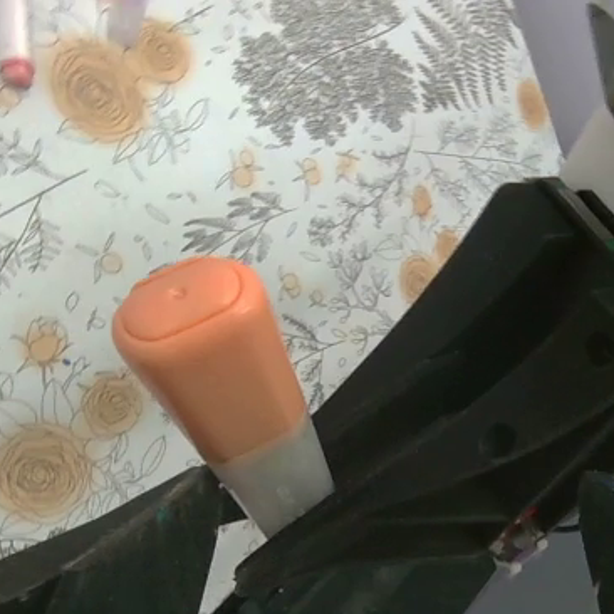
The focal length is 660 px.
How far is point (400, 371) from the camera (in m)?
0.175
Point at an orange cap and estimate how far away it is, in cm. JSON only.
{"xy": [195, 331], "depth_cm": 9.4}
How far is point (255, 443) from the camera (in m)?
0.125
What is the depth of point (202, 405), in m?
0.106
